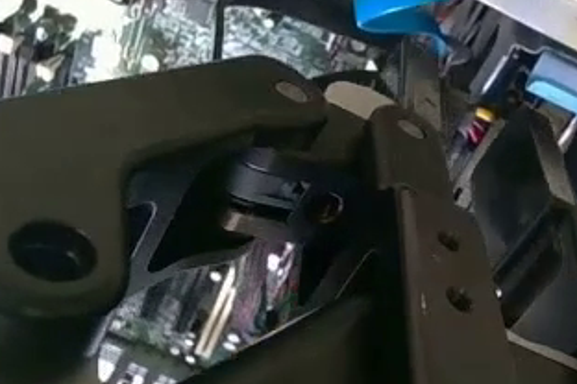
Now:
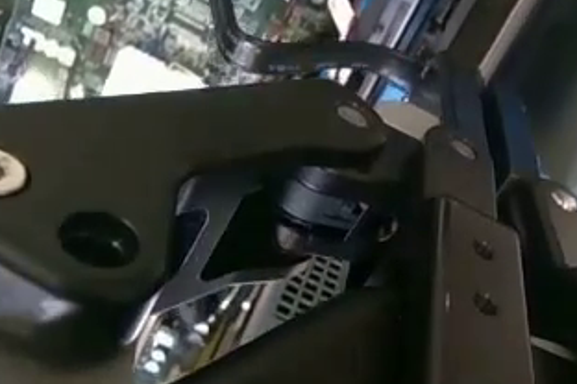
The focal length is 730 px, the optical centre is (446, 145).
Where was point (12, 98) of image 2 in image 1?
hidden
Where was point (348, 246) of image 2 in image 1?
on the gripper
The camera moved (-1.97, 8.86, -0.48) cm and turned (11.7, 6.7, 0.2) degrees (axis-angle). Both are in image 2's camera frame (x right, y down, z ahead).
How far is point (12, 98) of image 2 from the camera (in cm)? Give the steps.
Same point in image 1: hidden, so can't triangulate
Depth ≈ 35.2 cm
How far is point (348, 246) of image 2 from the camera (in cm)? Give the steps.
Same point in image 1: it moves with the camera, so can't triangulate
Depth ≈ 10.7 cm
